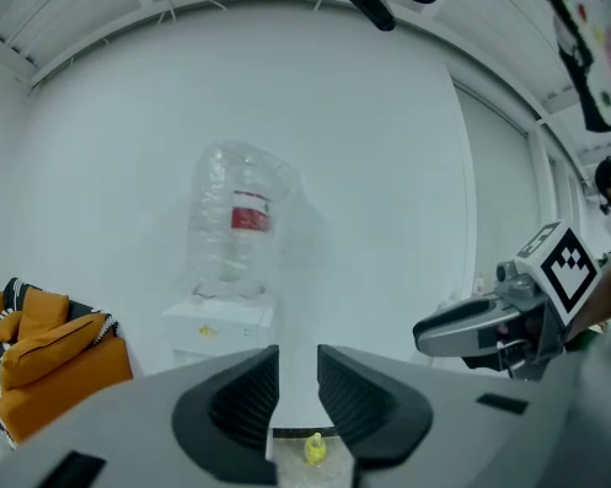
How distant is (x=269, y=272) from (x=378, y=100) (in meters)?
0.991

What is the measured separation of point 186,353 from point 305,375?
0.540 m

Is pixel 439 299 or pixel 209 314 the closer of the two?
pixel 209 314

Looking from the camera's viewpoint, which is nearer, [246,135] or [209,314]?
[209,314]

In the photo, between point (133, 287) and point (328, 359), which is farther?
point (133, 287)

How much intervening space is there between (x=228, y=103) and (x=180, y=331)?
0.939 m

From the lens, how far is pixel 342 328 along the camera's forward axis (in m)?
0.741

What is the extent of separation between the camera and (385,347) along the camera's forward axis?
76.2 cm

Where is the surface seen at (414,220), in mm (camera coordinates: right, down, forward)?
(507, -112, 795)

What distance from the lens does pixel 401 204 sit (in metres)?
0.788

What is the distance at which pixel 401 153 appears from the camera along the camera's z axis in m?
0.795

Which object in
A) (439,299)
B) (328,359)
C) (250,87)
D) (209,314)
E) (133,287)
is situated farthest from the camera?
(439,299)

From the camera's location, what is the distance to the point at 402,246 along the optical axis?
30.87 inches

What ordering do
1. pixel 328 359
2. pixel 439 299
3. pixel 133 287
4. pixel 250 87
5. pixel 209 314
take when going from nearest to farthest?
pixel 328 359, pixel 209 314, pixel 133 287, pixel 250 87, pixel 439 299

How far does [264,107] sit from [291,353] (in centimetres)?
109.4

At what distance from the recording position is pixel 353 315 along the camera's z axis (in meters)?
0.748

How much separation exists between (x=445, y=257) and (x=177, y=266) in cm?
124.6

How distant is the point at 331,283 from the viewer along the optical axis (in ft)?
2.432

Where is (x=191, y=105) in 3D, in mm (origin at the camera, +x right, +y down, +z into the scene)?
(-541, -682, 691)

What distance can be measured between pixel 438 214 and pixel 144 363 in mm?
1637

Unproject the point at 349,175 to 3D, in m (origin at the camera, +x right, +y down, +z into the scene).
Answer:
(0.189, -0.295, 0.762)

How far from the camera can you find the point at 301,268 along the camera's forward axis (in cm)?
72.9

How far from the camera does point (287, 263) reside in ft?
2.367
